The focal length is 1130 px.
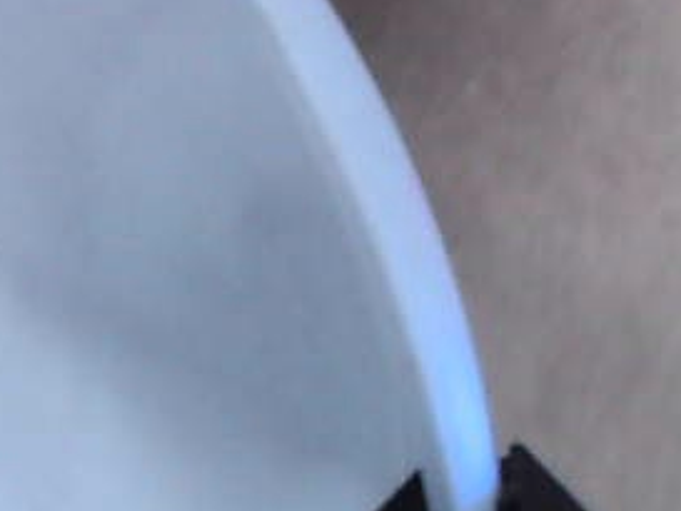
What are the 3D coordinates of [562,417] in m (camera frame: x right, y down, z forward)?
(0.059, 0.043, 0.297)

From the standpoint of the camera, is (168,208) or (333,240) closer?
(333,240)

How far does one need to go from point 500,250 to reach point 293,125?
177 mm

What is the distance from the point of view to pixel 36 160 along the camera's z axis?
0.588 feet

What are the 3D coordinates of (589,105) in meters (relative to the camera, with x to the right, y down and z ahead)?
(0.066, -0.040, 0.296)

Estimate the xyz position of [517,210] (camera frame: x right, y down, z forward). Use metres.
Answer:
(0.048, -0.012, 0.302)

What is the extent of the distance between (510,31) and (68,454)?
169mm

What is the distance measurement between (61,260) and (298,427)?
2.04 inches

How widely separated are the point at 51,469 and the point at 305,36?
0.119 metres

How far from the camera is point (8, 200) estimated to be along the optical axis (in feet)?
0.616

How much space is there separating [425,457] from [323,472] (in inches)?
2.00

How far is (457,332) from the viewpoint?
109 mm

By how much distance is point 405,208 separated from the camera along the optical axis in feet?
0.347

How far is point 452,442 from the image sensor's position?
4.15 inches

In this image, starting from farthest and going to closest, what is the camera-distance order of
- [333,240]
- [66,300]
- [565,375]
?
[565,375], [66,300], [333,240]

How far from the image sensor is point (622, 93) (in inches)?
11.52

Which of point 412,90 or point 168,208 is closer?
point 168,208

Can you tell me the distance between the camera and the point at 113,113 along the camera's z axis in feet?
0.531

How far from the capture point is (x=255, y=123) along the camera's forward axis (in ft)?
0.460

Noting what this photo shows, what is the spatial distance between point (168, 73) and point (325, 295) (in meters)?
0.036

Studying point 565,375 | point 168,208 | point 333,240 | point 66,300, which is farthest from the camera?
point 565,375

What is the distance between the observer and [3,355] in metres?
0.201
